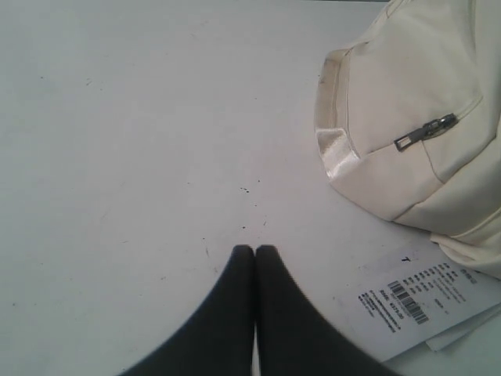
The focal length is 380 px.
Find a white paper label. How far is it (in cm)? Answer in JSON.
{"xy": [427, 296], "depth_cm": 18.2}
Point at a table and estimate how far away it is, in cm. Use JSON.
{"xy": [118, 157], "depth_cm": 25.1}
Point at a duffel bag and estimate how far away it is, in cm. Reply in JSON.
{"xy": [423, 103], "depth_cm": 19.6}
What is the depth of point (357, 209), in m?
0.223
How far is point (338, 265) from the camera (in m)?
0.192
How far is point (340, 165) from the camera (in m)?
0.224
